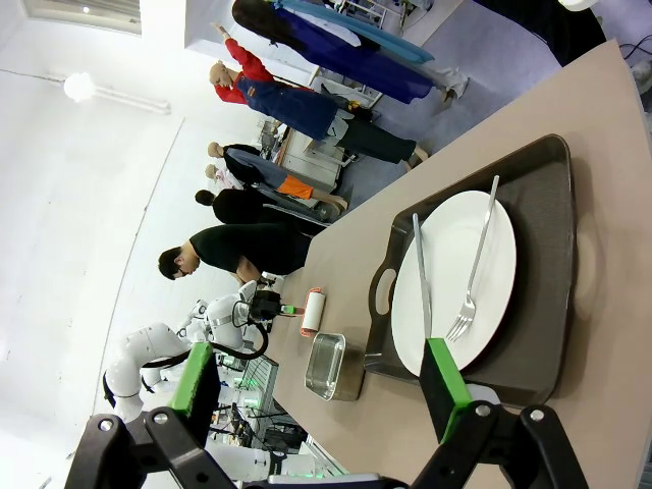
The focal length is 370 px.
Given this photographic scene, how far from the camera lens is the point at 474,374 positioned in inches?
15.67

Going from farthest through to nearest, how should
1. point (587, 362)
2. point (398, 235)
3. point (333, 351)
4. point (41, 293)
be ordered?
point (41, 293) > point (333, 351) > point (398, 235) > point (587, 362)

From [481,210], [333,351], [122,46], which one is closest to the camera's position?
[481,210]

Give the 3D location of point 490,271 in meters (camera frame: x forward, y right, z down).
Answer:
(0.406, 0.190, 0.025)

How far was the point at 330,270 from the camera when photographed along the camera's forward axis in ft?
3.428

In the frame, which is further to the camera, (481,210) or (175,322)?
(175,322)

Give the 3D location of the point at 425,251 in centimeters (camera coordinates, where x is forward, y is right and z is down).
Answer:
(56.3, 15.1, 0.2)

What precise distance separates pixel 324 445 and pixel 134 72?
4777 mm

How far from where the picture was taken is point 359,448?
1.890 feet

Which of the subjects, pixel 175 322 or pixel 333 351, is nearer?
pixel 333 351

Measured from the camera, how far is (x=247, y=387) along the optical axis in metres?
2.545

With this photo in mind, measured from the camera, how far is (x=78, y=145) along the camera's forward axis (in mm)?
4086

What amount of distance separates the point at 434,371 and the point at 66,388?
210.58 inches

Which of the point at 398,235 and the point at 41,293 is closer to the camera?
the point at 398,235

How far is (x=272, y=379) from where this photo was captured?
2104mm

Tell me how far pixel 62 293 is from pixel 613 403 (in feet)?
17.053

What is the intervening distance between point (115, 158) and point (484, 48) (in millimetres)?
4475

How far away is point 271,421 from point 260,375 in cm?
39.0

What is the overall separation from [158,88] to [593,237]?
16.600 feet

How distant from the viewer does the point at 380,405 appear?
56.6 centimetres

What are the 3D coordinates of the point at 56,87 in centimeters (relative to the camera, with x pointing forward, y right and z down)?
(396.8, -395.3, -237.2)

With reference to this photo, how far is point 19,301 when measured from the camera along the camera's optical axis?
11.921ft

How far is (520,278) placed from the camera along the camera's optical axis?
0.380 m
